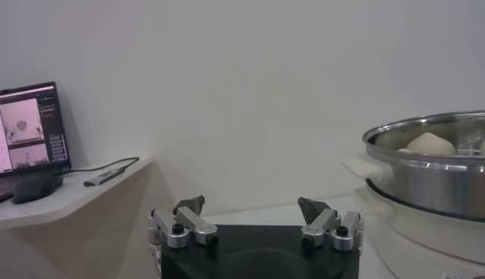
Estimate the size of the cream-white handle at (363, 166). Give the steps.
Physical size ≈ 7.5 cm
Edges: (347, 159), (391, 179)
Size in the image = √((391 - 347)² + (179 - 159)²) = 48 px
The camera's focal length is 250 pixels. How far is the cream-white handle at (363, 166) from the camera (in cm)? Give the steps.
Distance from the camera = focal length · physical size / size in the image = 250 · 7.5 / 48 = 39.1 cm
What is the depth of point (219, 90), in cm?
67.4
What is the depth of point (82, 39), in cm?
68.4
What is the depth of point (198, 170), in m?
0.72
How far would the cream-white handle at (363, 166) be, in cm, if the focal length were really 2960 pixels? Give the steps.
Distance from the camera = focal length · physical size / size in the image = 2960 · 7.5 / 48 = 462.5 cm
